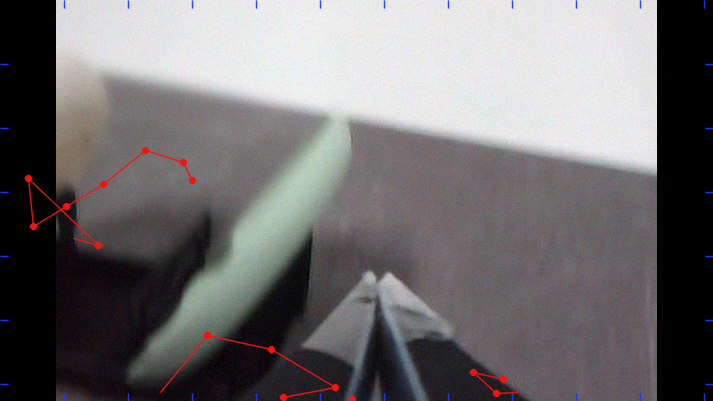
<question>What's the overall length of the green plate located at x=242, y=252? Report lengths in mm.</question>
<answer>about 164 mm</answer>
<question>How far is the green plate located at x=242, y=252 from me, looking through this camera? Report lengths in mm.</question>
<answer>about 266 mm</answer>
